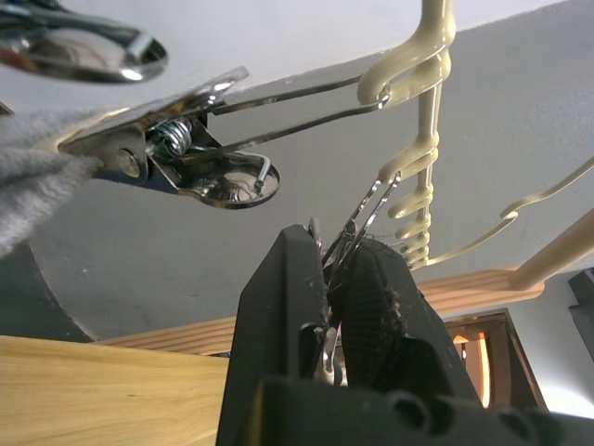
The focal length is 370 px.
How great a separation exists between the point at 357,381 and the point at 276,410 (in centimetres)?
2.6

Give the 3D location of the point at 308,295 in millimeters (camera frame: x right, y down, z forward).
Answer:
(2, 14, 68)

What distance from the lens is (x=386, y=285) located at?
72 millimetres

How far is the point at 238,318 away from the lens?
2.85 inches

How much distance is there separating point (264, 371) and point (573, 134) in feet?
2.536

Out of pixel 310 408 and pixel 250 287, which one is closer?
pixel 310 408

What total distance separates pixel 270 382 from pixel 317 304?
0.71 inches

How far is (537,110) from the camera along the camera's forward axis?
65.0 cm

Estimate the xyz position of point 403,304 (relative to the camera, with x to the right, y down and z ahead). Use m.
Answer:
(0.020, 0.016, 0.069)

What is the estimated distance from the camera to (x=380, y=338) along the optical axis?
0.221ft

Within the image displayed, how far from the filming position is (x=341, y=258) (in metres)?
0.091

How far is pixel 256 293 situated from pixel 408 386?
0.109 ft

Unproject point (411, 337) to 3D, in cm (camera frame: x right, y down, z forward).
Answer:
(2.0, 2.0, 6.4)

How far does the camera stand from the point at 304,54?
0.721 meters

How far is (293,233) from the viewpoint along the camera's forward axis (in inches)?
3.34

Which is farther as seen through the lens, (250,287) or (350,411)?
(250,287)

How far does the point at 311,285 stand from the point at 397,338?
18 mm

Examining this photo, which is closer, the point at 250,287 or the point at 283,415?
the point at 283,415

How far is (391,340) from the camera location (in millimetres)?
65

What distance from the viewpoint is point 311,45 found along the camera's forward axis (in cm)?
70.8

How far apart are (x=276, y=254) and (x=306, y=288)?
0.015m
